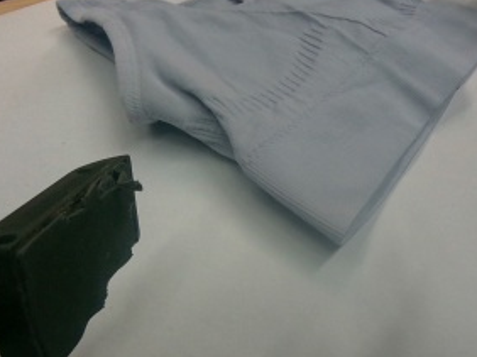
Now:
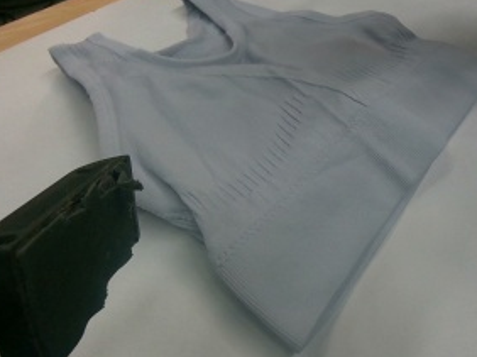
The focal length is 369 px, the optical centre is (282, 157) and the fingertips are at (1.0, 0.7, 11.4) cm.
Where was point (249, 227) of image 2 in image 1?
[278, 130]
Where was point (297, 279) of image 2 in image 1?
[331, 180]
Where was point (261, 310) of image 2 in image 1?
[297, 203]
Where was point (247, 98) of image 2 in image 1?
[265, 30]
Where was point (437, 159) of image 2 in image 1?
[458, 92]
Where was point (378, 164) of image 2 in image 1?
[402, 89]
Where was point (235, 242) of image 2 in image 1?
[265, 142]
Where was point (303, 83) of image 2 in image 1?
[322, 16]
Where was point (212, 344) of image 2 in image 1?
[242, 255]
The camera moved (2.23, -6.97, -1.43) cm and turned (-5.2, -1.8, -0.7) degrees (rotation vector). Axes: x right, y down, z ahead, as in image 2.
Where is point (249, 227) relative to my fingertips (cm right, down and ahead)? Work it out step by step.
In image 1: (278, 130)
Lens distortion: small
Without the rotation = (278, 130) rotated by (5.2, 1.8, 0.7) degrees = (290, 96)
Shift in y = 96 - 227 = -131 px
Pixels from centre = 96 - 157 = -61 px
Depth = (focal length × move down - pixels from centre × move ahead) / shift = (369 × (-6.97) - (-61) × (-1.43)) / (-131) = (-2571.93 - 87.23) / (-131) = -2659.16 / (-131) = 20.3 cm
Right of the camera = (x - centre x) × depth / focal length = (249 - 282) × 20.3 / 369 = -1.8 cm
Down from the camera = (y - centre y) × depth / focal length = (227 - 157) × 20.3 / 369 = 3.9 cm
From the fingertips = (right, down, depth) - fingertips = (-1.8, 3.9, 20.3) - (1.0, 0.7, 11.4) = (-2.8, 3.2, 8.9) cm
Between the fingers? no
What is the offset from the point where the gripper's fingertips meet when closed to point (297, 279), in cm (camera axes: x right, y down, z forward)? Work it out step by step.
In image 1: (331, 180)
Lens distortion: small
Without the rotation = (331, 180) rotated by (5.2, 1.8, 0.7) degrees = (343, 147)
Shift in y = 147 - 279 = -132 px
Pixels from centre = 147 - 157 = -10 px
Depth = (focal length × move down - pixels from centre × move ahead) / shift = (369 × (-6.97) - (-10) × (-1.43)) / (-132) = (-2571.93 - 14.3) / (-132) = -2586.23 / (-132) = 19.6 cm
Right of the camera = (x - centre x) × depth / focal length = (297 - 282) × 19.6 / 369 = 0.8 cm
Down from the camera = (y - centre y) × depth / focal length = (279 - 157) × 19.6 / 369 = 6.5 cm
From the fingertips = (right, down, depth) - fingertips = (0.8, 6.5, 19.6) - (1.0, 0.7, 11.4) = (-0.2, 5.8, 8.2) cm
Between the fingers? no
